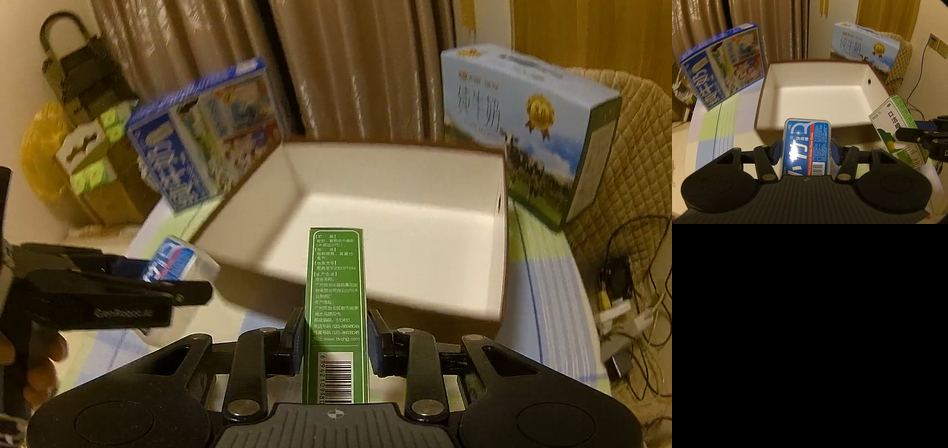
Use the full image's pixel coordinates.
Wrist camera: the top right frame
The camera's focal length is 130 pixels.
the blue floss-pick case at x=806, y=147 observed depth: 13 cm.
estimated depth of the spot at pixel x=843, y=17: 55 cm.
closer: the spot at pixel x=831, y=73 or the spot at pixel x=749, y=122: The spot at pixel x=749, y=122.
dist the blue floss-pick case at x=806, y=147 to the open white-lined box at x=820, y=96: 33 cm.
